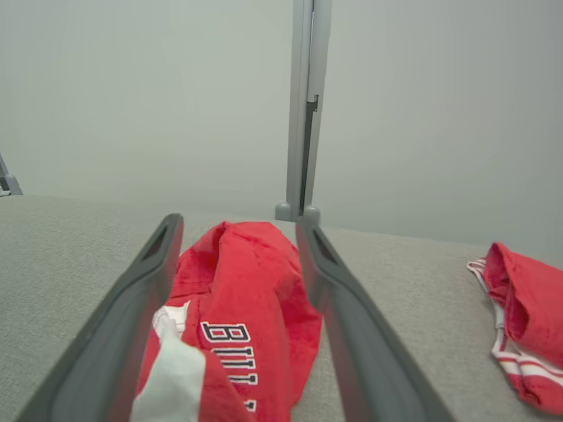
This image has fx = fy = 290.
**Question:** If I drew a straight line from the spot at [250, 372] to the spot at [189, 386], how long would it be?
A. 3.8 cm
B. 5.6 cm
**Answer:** A. 3.8 cm

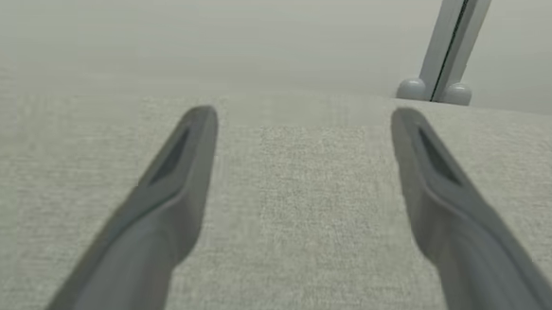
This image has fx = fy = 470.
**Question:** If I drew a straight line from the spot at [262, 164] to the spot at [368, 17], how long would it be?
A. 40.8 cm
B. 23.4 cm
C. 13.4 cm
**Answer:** A. 40.8 cm

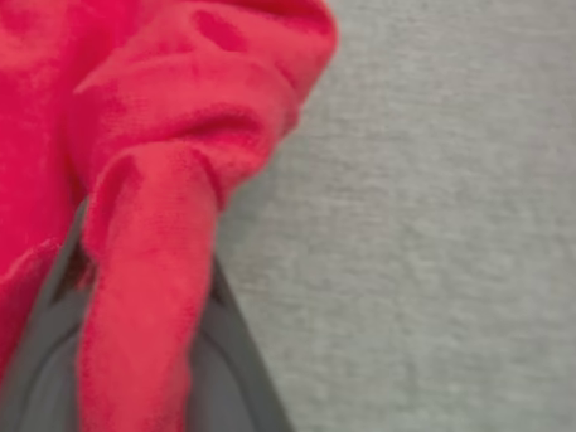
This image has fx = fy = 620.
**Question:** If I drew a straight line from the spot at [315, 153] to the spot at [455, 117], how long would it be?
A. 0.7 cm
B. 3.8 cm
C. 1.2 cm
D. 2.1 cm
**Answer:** B. 3.8 cm

